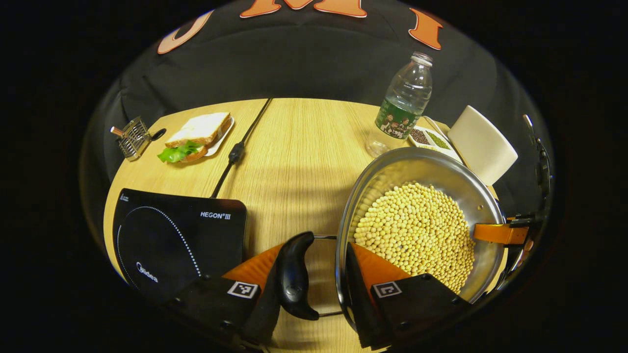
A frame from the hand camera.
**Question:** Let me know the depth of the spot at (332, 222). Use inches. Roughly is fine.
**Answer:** 8 inches

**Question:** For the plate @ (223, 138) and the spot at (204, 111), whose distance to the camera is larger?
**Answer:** the spot at (204, 111)

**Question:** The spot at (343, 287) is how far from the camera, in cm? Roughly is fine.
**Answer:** 8 centimetres

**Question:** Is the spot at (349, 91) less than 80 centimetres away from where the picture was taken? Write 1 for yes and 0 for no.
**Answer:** 1

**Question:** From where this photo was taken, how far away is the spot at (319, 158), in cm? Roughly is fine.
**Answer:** 26 centimetres

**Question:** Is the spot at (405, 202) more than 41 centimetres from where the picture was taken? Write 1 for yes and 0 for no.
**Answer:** 0

